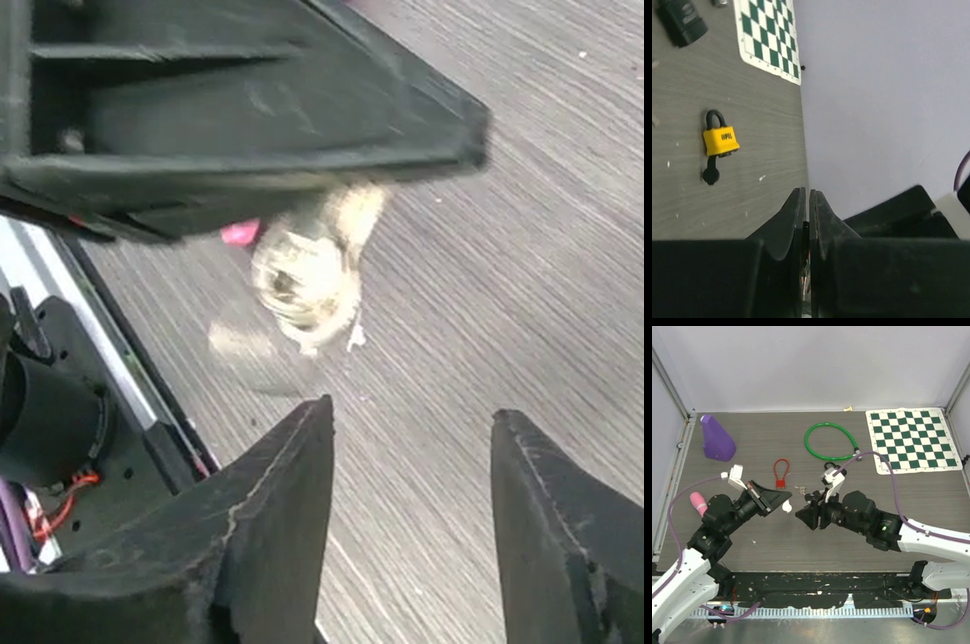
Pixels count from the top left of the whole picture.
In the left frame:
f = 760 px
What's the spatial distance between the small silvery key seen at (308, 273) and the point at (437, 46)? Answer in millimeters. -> around 338 mm
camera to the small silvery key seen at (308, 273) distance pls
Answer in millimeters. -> around 144 mm
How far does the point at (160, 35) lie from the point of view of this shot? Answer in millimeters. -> around 150 mm
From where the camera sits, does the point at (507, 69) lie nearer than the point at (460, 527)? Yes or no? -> no
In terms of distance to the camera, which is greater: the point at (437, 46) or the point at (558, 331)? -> the point at (437, 46)
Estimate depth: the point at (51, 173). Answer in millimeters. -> around 139 mm
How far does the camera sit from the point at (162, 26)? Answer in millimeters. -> around 150 mm
